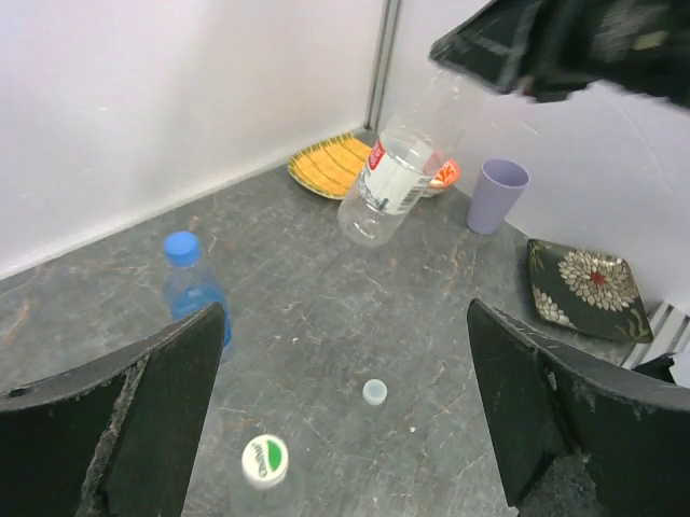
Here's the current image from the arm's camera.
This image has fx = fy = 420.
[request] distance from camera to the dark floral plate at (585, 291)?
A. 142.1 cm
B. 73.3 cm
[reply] B
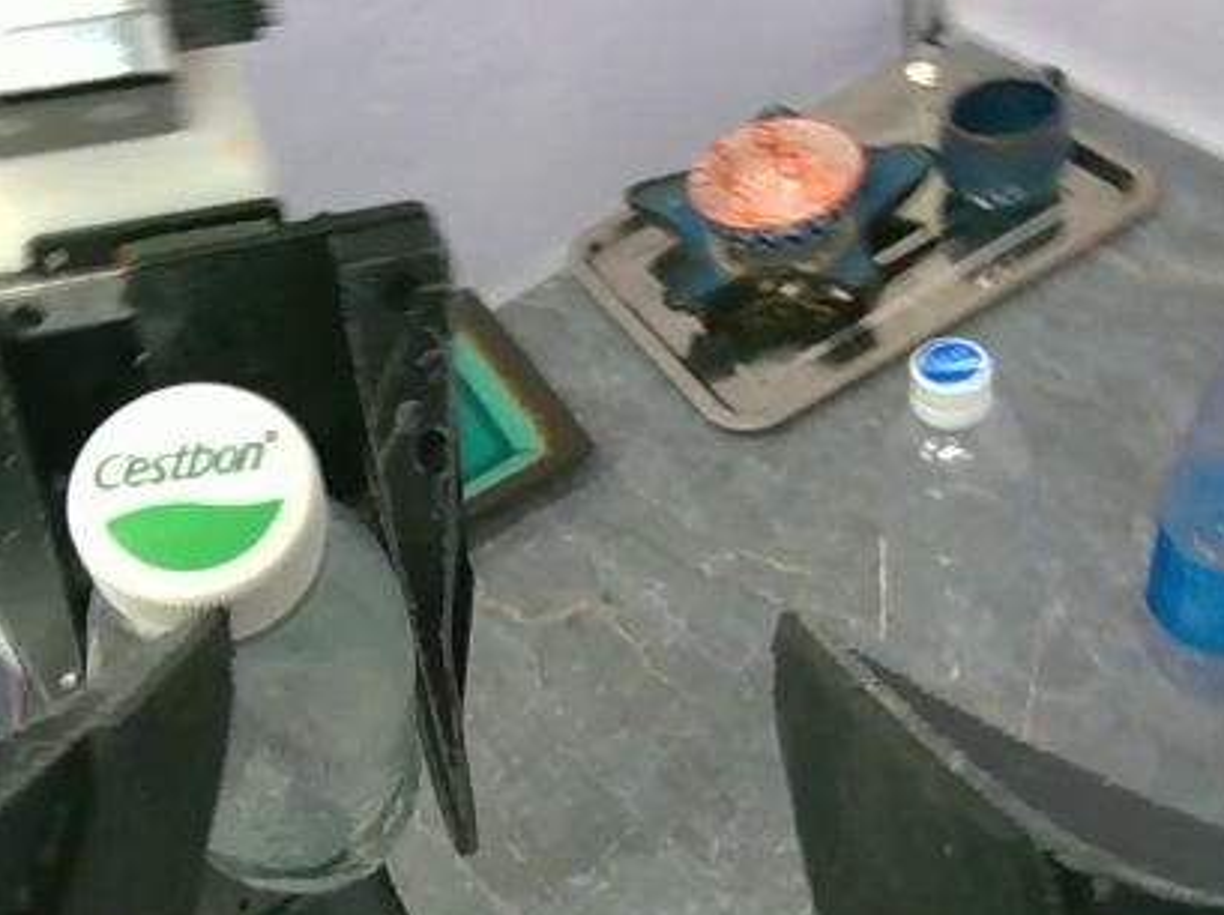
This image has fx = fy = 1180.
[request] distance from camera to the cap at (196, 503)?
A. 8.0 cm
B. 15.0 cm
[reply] B
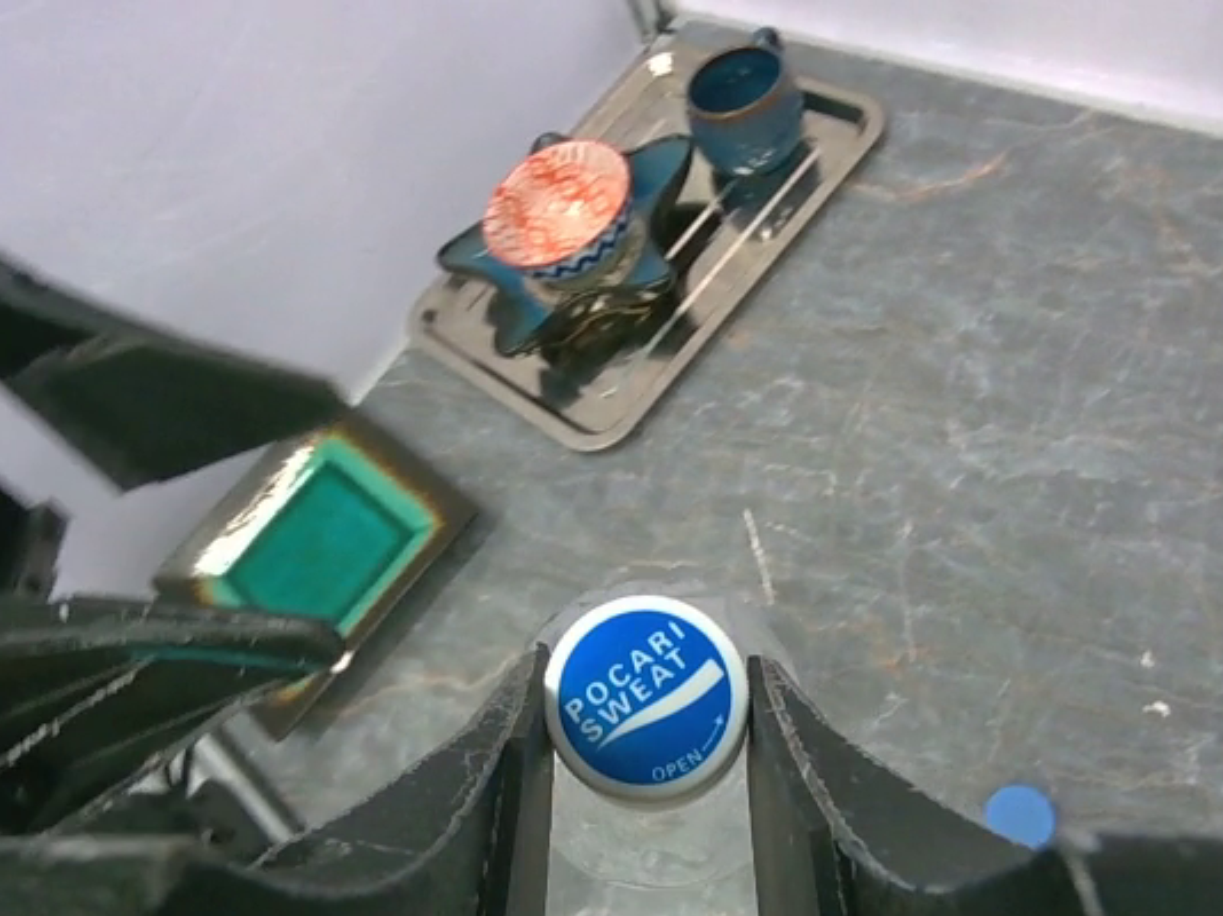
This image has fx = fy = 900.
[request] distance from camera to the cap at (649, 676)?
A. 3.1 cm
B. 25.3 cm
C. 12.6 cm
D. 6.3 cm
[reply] C
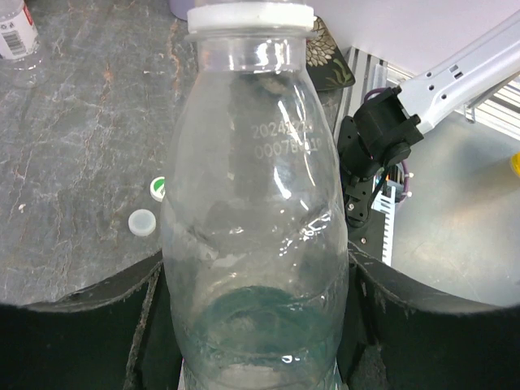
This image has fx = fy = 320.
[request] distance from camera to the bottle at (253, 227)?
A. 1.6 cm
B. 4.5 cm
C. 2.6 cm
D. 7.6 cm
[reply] D
